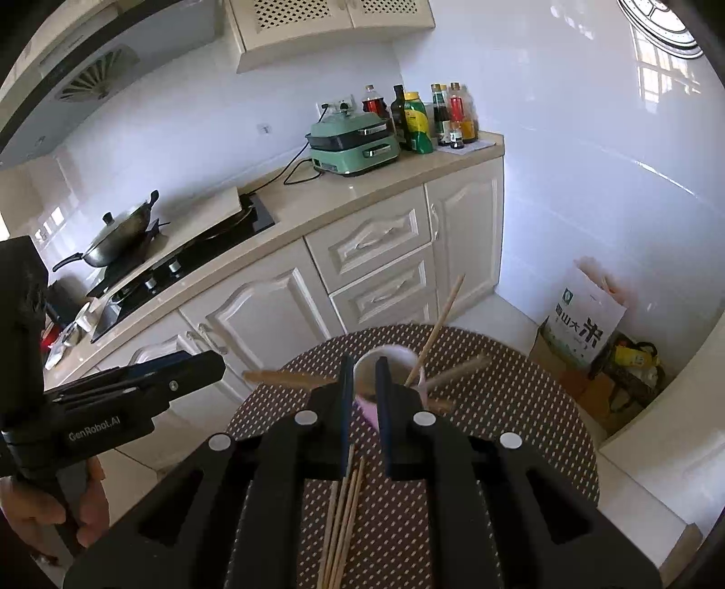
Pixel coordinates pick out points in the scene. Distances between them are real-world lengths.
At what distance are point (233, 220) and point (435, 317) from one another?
90.2 cm

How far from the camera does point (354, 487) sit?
0.961 feet

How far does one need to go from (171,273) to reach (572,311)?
1269 millimetres

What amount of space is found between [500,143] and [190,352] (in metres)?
1.281

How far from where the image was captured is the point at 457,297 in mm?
1212

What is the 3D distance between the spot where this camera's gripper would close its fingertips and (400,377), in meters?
0.209

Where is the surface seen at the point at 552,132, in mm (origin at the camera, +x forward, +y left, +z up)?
(626, -616, 524)

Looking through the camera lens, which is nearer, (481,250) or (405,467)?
(405,467)

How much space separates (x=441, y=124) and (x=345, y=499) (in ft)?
3.689

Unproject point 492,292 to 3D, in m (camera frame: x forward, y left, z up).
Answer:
(1.367, -0.693, 0.015)

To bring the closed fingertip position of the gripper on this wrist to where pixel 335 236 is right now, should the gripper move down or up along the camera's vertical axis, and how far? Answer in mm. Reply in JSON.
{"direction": "up", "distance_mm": 201}

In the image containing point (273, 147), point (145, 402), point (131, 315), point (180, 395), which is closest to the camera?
point (145, 402)

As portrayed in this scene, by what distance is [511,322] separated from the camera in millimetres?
1216

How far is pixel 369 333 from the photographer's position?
484 mm

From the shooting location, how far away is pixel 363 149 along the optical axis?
2.564ft

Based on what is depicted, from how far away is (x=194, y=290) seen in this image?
0.637 meters

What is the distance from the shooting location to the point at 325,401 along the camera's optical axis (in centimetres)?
8.8

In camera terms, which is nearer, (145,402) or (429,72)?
(145,402)

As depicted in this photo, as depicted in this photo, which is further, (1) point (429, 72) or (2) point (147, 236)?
(1) point (429, 72)

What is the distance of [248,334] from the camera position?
79.1 centimetres

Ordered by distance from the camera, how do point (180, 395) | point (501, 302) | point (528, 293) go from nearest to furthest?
point (180, 395) < point (528, 293) < point (501, 302)

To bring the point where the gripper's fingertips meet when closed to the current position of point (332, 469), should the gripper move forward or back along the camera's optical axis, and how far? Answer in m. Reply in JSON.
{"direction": "back", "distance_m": 0.066}

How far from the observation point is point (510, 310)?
1268 millimetres

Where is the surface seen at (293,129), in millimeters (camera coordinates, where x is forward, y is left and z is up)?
(1019, 288, 709)

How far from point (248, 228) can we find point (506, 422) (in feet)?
2.555

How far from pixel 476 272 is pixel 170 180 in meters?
1.392

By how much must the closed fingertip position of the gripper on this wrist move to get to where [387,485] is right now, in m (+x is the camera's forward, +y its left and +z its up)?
(0.161, -0.031, -0.200)
